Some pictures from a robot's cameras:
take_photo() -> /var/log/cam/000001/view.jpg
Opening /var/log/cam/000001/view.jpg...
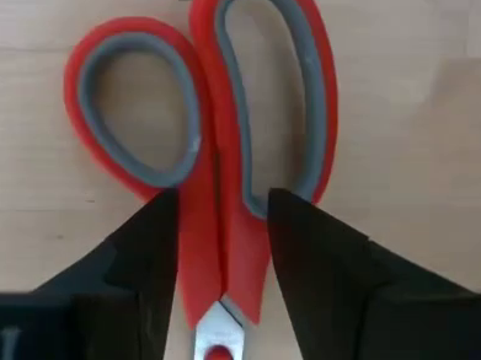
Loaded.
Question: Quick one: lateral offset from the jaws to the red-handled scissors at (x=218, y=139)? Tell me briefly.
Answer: About 4 mm to the left, I think.

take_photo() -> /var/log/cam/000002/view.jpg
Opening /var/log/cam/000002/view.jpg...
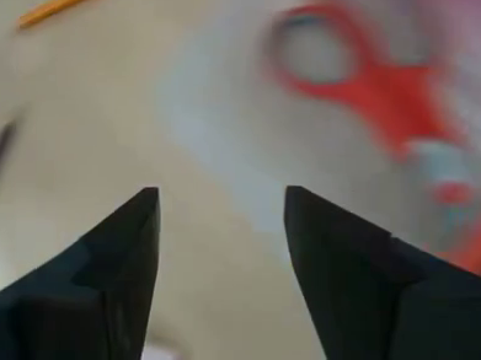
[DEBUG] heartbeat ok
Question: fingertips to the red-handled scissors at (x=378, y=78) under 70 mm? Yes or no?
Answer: no

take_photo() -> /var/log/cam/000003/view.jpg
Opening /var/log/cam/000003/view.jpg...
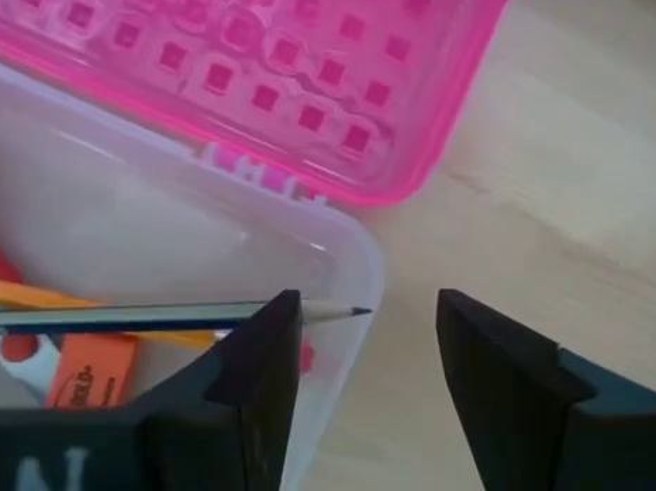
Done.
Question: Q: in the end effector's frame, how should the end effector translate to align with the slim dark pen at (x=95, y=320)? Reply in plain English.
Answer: 78 mm to the left and 12 mm down, then it's aligned.

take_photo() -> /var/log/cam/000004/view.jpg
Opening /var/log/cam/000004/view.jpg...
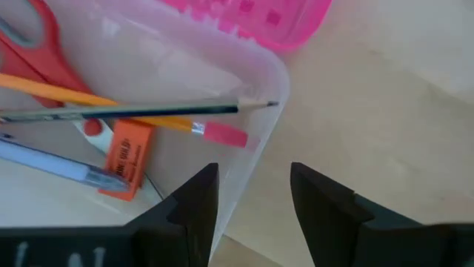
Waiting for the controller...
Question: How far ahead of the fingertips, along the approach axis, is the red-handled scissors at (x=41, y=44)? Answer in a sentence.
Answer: It's 46 mm.

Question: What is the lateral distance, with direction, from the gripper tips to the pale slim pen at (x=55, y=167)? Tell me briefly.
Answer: Looks like 107 mm to the left.

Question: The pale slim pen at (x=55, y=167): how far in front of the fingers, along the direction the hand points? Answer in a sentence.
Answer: It's 17 mm.

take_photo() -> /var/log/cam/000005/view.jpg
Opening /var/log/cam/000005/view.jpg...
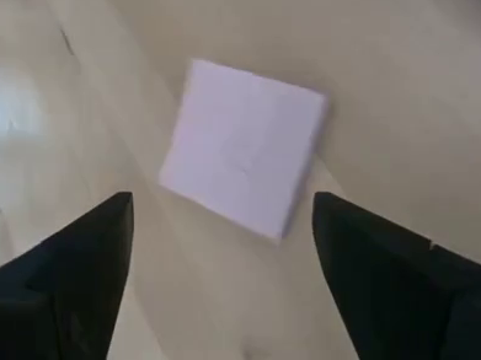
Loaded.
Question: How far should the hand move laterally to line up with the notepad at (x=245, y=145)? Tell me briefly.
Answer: Maybe 18 mm to the right.

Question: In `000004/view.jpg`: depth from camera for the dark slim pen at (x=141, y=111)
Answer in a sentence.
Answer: The camera is 132 mm from the dark slim pen at (x=141, y=111).

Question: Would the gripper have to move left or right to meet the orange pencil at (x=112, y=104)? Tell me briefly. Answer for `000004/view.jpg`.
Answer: From what I can see, left.

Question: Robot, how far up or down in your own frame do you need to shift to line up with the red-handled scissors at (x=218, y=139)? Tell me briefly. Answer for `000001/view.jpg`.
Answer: 21 mm up in the wrist view.

